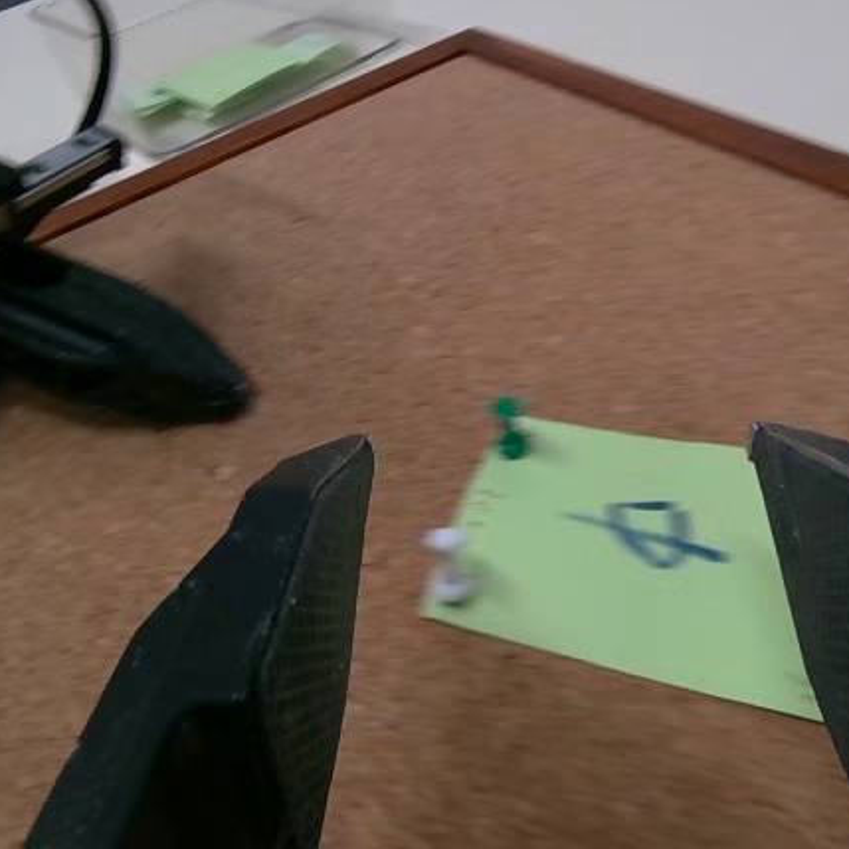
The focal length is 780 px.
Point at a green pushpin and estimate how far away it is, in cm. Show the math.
Pixel: (513, 444)
Opposite edges: (505, 396), (515, 458)
Apparent size = √((515 - 505)² + (458 - 396)²) = 63 px
True size ≈ 1.4 cm
Distance = focal length · true size / apparent size = 780 · 1.4 / 63 = 17.3 cm
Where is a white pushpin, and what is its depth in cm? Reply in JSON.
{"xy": [452, 586], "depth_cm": 14.7}
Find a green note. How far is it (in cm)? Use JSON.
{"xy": [620, 553], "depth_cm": 14.7}
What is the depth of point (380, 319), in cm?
21.3
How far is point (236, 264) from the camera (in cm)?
24.7
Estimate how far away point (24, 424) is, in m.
0.20
